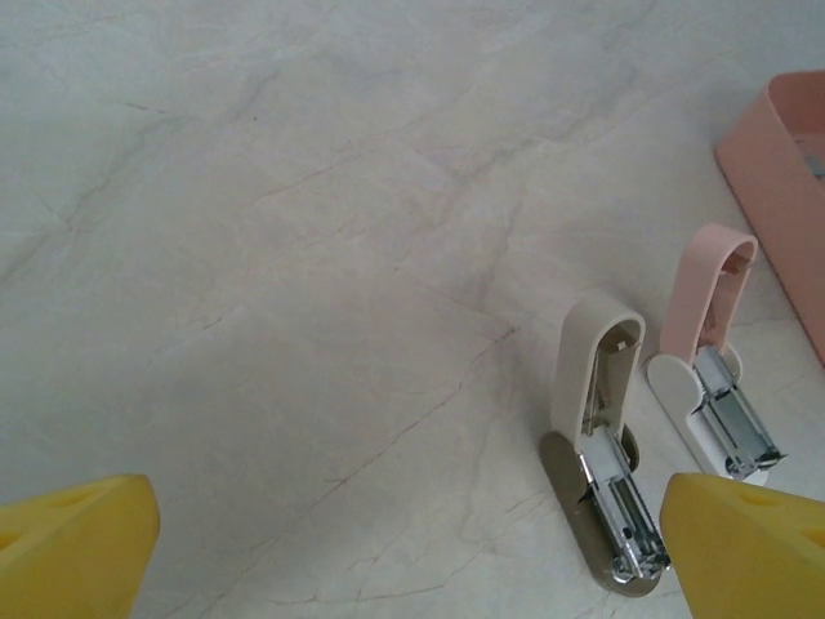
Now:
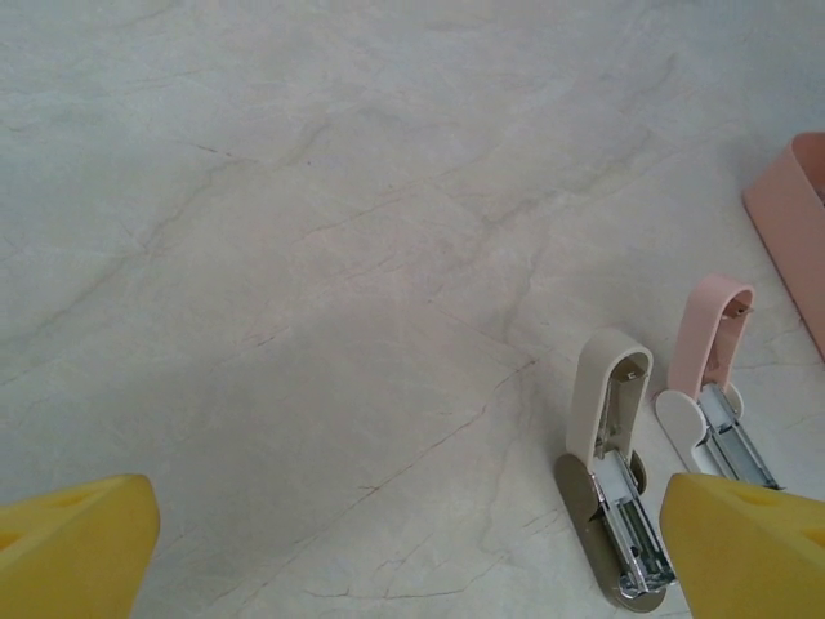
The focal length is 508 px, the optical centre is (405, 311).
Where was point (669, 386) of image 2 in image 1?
[662, 349]
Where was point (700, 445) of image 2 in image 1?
[696, 412]
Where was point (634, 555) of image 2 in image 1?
[627, 537]
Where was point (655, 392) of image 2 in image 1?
[647, 357]
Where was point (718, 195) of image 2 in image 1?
[710, 137]
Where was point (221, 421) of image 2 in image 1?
[164, 416]
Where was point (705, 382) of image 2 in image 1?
[701, 344]
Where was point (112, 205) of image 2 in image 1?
[27, 176]
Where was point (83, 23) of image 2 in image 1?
out of view
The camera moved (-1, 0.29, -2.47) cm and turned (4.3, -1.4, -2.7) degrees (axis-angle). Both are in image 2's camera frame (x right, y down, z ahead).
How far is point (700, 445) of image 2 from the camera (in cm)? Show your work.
In image 1: (696, 412)
Lens distortion: small
With the camera's turn undone = (696, 412) rotated by (-4.3, 1.4, 2.7) degrees = (712, 469)
Parallax in y = 469 − 445 = 24 px
Pixels from centre = 469 − 311 = 158 px
Depth = (focal length × move down − pixels from centre × move ahead) / parallax = (508 × 0.29 − 158 × (-2.47)) / 24 = (147.32 − (-390.26)) / 24 = 537.58 / 24 = 22.4 cm
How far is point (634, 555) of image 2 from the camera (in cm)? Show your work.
In image 1: (627, 537)
Lens distortion: small
With the camera's turn undone = (627, 537) rotated by (-4.3, 1.4, 2.7) degrees = (638, 598)
Parallax in y = 598 − 555 = 43 px
Pixels from centre = 598 − 311 = 287 px
Depth = (focal length × move down − pixels from centre × move ahead) / parallax = (508 × 0.29 − 287 × (-2.47)) / 43 = (147.32 − (-708.89)) / 43 = 856.21 / 43 = 19.9 cm
